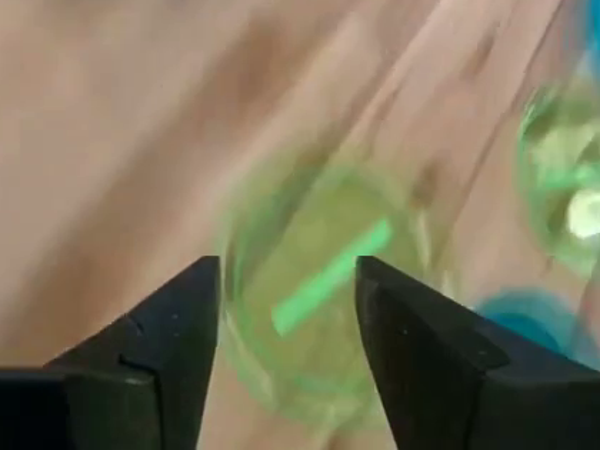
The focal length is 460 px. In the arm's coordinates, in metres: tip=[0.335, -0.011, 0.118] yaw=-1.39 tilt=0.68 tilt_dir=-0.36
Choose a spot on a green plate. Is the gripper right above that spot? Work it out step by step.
Green plate: pixel (327, 286)
Spot straight below the gripper: (170, 290)
Error right in the image ≈ 0.090 m
Error up in the image ≈ 0.003 m
Image right, in the arm's axes = (cos(yaw), sin(yaw)) = (cos(-1.39), sin(-1.39)) = (0.180, -0.984)
Image up, in the arm's axes = (-sin(yaw), cos(yaw)) = (0.984, 0.180)
Move = error right * image right + error up * image up = 0.090 * (0.180, -0.984) + 0.003 * (0.984, 0.180) = (0.019, -0.088) m
Target = tip + move = (0.335, -0.011) + (0.019, -0.088) = (0.354, -0.099) m
Distance to move = sqrt(0.019^2 + (-0.088)^2) = 0.090 m
Lined up (within 0.02 m)? 0.090 >= 0.02, so no
